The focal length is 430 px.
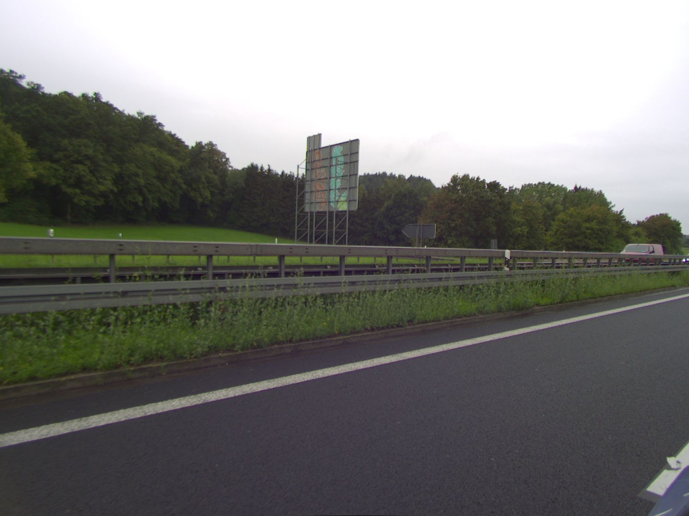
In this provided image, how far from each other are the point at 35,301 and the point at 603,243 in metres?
78.5

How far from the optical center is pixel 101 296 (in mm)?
5559

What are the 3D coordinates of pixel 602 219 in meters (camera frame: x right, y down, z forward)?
(42.63, -6.19, 69.25)

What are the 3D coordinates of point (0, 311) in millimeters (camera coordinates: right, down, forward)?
(-3913, 583, 5007)

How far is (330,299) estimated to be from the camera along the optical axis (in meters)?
7.85

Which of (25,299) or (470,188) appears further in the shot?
(470,188)

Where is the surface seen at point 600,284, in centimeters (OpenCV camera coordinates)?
(912, 89, 1492)

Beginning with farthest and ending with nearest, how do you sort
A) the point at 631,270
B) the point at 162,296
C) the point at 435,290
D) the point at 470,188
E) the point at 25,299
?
the point at 470,188 > the point at 631,270 > the point at 435,290 > the point at 162,296 > the point at 25,299

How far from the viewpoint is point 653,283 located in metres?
17.9

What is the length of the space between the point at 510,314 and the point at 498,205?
41.8m

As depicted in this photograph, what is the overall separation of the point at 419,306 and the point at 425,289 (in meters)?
1.09

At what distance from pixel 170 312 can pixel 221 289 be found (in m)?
0.78

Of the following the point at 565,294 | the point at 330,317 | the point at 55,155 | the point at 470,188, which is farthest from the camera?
the point at 55,155

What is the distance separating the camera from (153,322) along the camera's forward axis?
6.18 m

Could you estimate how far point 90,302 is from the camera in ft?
18.1

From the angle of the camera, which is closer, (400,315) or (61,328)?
(61,328)

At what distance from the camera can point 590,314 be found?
10.5 meters

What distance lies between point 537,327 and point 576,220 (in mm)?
68863

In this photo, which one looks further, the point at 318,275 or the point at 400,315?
the point at 400,315

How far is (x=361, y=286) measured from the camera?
27.2 feet

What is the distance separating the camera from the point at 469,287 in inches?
407

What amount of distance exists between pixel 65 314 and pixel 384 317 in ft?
16.3

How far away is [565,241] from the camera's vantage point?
67900 mm
